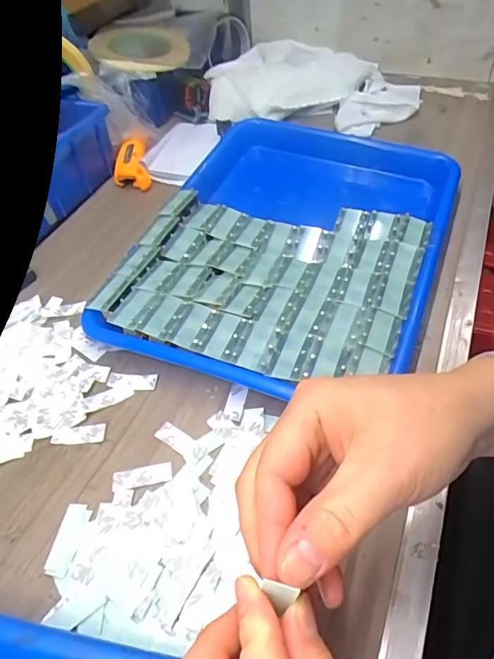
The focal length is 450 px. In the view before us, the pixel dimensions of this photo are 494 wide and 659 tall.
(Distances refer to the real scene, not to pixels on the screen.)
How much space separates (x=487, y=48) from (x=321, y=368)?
0.557 metres

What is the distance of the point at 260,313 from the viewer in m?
0.332

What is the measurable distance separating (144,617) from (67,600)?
48 mm

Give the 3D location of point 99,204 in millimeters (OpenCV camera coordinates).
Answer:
(-164, -139, 499)

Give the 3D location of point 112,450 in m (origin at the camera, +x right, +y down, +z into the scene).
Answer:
(-0.093, 0.083, 0.307)

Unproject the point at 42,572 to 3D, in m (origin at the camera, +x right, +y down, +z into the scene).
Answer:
(-0.120, 0.142, 0.262)

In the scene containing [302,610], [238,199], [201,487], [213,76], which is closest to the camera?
[302,610]

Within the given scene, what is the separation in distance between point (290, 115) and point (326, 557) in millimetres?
553

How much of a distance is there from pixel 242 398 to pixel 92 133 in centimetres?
35.2

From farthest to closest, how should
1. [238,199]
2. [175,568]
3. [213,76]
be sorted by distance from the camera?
[213,76]
[238,199]
[175,568]

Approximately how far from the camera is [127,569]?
250 mm

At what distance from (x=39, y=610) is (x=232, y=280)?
9.67 inches

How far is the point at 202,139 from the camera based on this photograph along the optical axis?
1.858 feet

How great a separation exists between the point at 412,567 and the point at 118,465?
190 mm

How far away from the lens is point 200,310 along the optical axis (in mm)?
338

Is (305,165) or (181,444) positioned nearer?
(181,444)

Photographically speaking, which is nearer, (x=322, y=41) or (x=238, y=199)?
(x=238, y=199)

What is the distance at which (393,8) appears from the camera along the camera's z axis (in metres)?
0.576

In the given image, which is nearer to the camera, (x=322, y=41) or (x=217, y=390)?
(x=217, y=390)

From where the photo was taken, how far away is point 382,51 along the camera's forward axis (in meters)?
0.630

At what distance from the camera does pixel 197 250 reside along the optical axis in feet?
1.251

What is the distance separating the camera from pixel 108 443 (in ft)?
1.019

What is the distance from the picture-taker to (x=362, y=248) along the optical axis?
0.367 m
